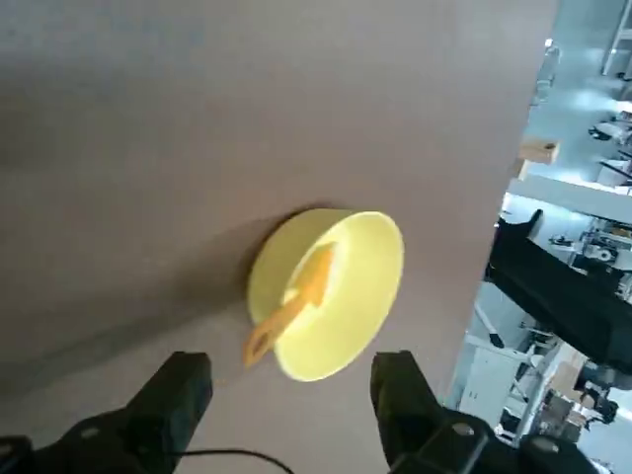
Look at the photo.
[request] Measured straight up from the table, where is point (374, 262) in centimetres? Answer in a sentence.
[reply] Measured up from the table, point (374, 262) is at 2.9 cm.
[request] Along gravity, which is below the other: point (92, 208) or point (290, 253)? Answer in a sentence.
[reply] The one that's lower is point (92, 208).
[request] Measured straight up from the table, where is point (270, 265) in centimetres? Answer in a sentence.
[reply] Point (270, 265) is 2.1 cm above the table.
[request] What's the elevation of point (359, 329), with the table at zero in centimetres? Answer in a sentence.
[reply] Point (359, 329) is 3.7 cm above the table.
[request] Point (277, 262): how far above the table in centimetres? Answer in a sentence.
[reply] Measured up from the table, point (277, 262) is at 2.6 cm.
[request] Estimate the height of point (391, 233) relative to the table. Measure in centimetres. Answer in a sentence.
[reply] Measured up from the table, point (391, 233) is at 4.3 cm.
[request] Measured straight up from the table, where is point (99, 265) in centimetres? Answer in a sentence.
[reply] Measured up from the table, point (99, 265) is at 0.0 cm.
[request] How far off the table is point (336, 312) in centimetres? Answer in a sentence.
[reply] Relative to the table, the height of point (336, 312) is 1.7 cm.
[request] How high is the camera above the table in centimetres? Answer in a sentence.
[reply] The camera is 17.7 cm above the table.
